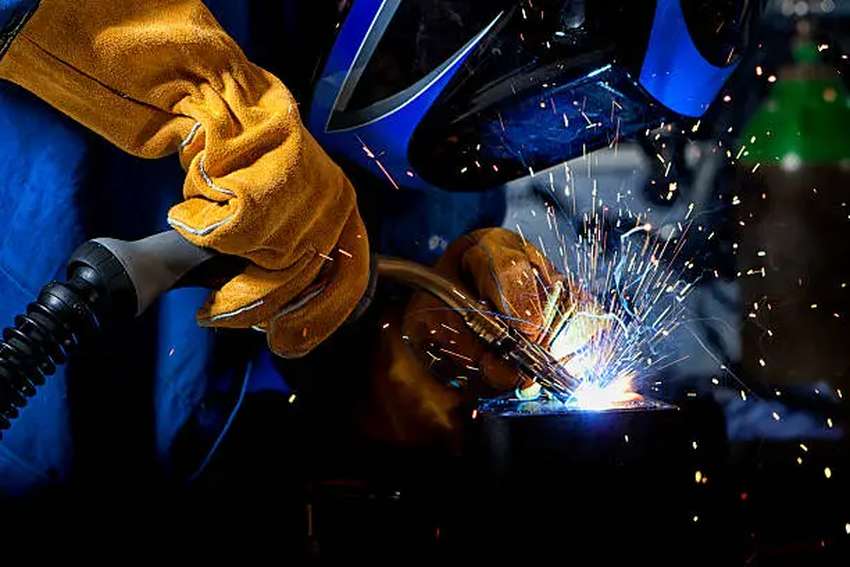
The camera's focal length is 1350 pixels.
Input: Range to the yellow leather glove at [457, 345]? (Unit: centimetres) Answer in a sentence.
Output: Measured from the camera, the yellow leather glove at [457, 345] is 111.6 centimetres away.
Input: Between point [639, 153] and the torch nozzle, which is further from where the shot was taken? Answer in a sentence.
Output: From the camera's viewpoint, the farther of the torch nozzle and point [639, 153] is point [639, 153].
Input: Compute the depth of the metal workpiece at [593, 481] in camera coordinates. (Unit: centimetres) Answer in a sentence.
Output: The image puts the metal workpiece at [593, 481] at a depth of 96.3 centimetres.
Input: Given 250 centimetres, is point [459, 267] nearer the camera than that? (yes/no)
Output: yes
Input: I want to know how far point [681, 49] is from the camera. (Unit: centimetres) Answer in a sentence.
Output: The distance between the camera and point [681, 49] comes out to 104.0 centimetres.
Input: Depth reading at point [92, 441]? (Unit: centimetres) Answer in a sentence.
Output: The distance between the lens and point [92, 441] is 104.1 centimetres.
